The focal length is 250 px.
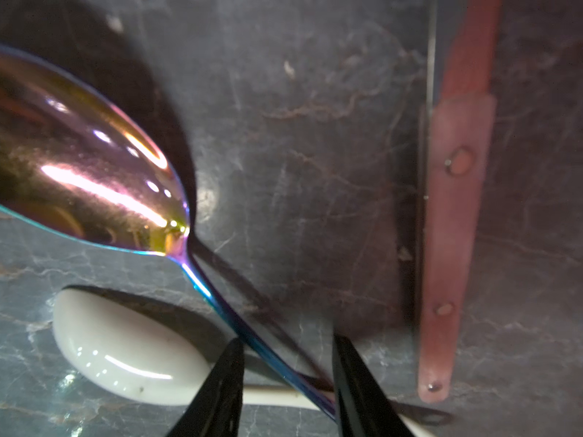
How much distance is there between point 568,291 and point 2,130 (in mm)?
177

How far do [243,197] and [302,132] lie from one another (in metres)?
0.02

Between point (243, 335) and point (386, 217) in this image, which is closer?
point (386, 217)

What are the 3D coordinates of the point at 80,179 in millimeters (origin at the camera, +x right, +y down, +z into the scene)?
(-54, -9, 62)

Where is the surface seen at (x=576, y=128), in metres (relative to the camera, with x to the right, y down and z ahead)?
(0.075, -0.022, 0.065)

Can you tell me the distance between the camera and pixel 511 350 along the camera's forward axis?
10.6cm

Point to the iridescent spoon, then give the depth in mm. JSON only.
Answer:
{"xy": [67, 158], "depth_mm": 59}

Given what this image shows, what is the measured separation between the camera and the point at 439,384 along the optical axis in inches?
4.01

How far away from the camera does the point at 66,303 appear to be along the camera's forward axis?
0.09 m

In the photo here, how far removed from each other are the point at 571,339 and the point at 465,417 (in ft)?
0.21

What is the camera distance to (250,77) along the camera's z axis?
5.7 centimetres

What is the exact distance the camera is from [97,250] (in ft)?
0.26

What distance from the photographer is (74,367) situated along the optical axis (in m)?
0.10

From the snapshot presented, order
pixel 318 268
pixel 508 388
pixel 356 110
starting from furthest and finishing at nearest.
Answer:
pixel 508 388 > pixel 318 268 > pixel 356 110

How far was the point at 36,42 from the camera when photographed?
0.174 feet

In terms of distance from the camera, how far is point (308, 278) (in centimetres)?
8.6

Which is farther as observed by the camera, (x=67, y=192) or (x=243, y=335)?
(x=243, y=335)

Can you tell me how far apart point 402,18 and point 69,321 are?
0.13m
